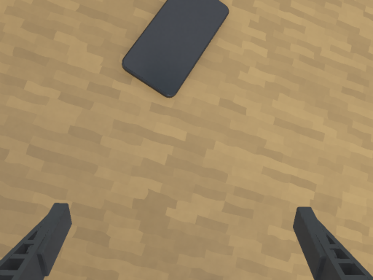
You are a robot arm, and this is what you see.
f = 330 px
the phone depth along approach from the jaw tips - 0.284 m
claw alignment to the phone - 0.013 m left and 0.022 m up
